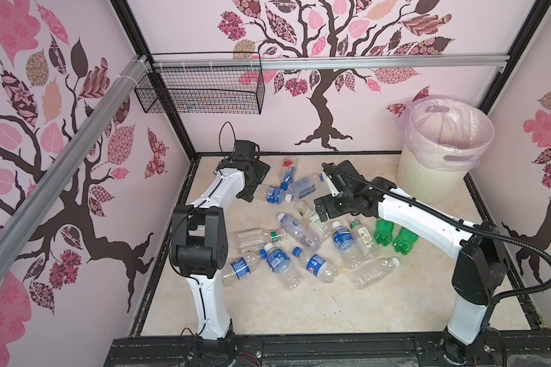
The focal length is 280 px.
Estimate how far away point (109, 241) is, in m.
0.78
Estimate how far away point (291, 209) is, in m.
1.04
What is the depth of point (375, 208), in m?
0.60
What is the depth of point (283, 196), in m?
1.03
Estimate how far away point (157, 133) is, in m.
0.99
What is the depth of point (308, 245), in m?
0.91
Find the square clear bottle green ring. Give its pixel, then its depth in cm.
(251, 240), 95.1 cm
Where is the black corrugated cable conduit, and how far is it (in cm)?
(389, 196), 58.7 cm
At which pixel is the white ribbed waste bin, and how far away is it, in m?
(422, 181), 0.993 m
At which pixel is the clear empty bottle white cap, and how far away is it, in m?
(361, 276), 0.881 m
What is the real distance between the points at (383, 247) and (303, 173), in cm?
43.1
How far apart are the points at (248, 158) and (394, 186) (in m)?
0.41
